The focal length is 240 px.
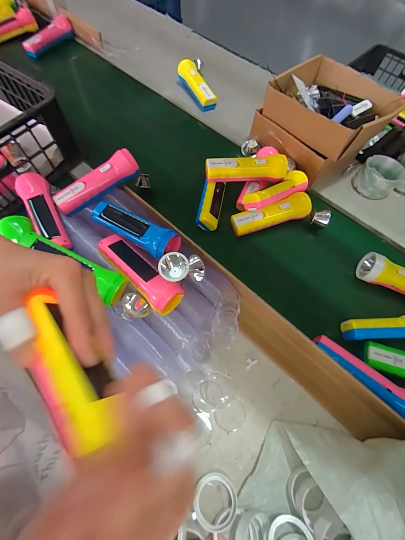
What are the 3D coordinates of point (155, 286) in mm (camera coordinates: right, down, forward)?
(-70, 24, 360)

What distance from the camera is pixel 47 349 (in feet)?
0.550

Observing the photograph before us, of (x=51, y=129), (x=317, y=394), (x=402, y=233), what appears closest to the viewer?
(x=317, y=394)

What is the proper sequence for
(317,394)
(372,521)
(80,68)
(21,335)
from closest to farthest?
(21,335)
(372,521)
(317,394)
(80,68)

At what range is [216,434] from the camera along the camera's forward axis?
1.144 ft

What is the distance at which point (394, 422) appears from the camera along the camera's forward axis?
13.02 inches

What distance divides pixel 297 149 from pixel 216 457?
58.6 centimetres

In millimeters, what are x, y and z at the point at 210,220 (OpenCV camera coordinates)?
(15, -95, 475)

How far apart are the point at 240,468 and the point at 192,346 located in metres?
0.172

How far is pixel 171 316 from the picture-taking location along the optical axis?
394 mm

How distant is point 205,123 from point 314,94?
0.263 meters

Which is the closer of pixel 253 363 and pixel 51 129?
pixel 253 363

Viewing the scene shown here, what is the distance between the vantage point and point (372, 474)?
277 millimetres

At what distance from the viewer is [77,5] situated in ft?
3.066

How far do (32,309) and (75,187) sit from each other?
31.2cm

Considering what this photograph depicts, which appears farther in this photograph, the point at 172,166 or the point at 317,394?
the point at 172,166

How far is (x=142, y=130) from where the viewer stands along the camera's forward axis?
2.024ft

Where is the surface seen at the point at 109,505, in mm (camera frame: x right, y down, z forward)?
(-40, 100, 103)

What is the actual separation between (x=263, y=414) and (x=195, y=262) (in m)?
0.248

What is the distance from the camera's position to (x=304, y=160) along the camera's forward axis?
1.753 ft

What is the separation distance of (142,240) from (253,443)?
0.339 meters

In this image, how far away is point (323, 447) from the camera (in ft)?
1.029

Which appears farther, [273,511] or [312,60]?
[312,60]
